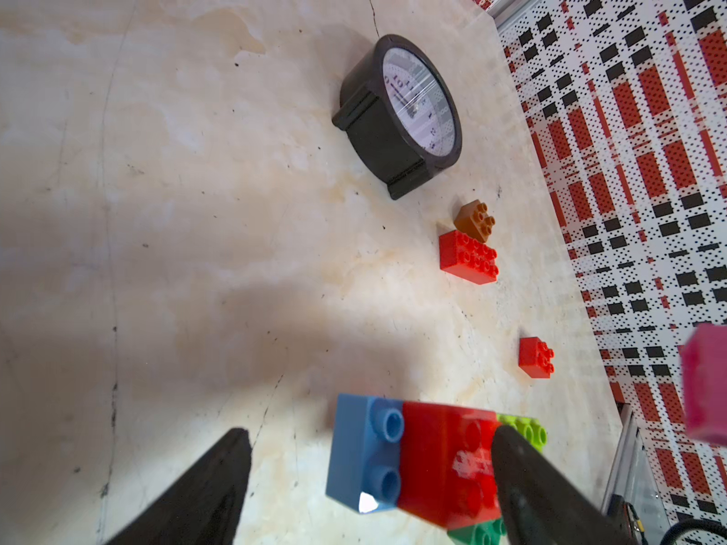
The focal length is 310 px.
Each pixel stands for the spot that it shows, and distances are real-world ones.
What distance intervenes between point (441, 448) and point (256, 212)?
142 millimetres

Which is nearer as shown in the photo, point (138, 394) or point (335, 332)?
point (138, 394)

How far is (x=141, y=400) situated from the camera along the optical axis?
4.96 inches

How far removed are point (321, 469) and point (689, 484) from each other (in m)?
0.737

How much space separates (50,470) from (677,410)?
78.6 centimetres

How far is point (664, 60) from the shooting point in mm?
453

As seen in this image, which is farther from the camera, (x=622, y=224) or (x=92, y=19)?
(x=622, y=224)

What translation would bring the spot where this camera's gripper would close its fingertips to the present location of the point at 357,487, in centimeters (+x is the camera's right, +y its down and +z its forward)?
(-0.4, 1.3, 0.1)

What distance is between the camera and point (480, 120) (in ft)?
1.320

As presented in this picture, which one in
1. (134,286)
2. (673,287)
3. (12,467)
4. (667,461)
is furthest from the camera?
(667,461)

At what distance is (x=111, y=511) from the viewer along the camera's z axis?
114mm

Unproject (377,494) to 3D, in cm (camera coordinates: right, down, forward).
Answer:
(0.5, 6.4, 9.5)

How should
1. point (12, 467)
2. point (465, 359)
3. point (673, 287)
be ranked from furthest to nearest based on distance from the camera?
point (673, 287)
point (465, 359)
point (12, 467)

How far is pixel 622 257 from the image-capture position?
0.534 m

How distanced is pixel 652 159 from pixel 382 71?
52.8 cm

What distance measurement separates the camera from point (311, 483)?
16.3 cm

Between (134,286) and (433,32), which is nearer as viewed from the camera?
(134,286)

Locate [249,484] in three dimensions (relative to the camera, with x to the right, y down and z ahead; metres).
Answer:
(-0.053, 0.092, 0.144)

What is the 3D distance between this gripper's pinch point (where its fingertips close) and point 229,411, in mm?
82

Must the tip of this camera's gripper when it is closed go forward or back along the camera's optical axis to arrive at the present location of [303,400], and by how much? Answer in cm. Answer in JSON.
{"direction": "forward", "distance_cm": 7.3}

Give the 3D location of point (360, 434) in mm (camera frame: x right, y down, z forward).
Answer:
(-1, 50, 101)

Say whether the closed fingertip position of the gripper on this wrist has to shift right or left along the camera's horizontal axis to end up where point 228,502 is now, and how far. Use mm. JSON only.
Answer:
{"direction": "left", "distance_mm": 38}

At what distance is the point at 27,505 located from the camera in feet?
0.336

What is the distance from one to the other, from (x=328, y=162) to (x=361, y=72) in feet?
0.224

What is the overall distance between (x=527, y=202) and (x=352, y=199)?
1.117 feet

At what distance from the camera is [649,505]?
0.505 meters

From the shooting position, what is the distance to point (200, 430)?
136 mm
